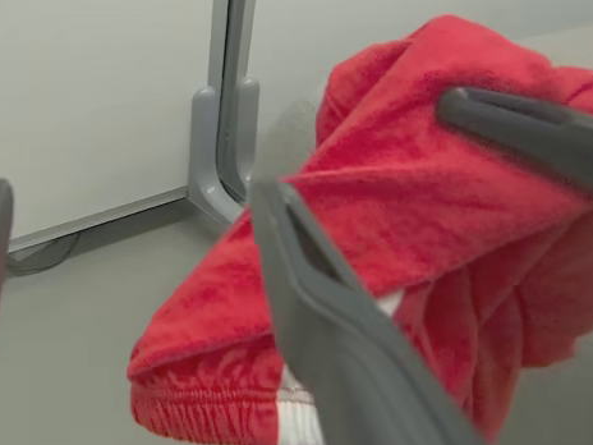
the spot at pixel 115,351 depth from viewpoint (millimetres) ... 773
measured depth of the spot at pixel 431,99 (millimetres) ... 175
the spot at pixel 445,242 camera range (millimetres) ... 168
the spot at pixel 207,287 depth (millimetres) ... 177
